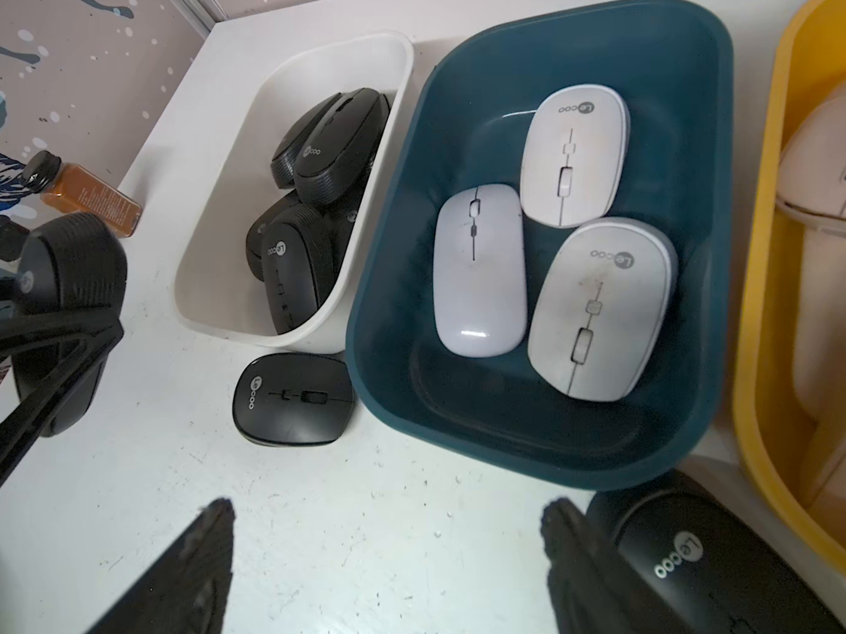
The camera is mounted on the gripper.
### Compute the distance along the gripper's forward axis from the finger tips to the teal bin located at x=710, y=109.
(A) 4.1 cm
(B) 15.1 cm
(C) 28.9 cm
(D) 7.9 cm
B

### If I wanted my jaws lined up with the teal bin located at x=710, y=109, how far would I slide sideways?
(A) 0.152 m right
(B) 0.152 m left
A

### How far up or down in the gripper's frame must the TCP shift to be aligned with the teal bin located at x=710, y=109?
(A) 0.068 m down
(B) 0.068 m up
B

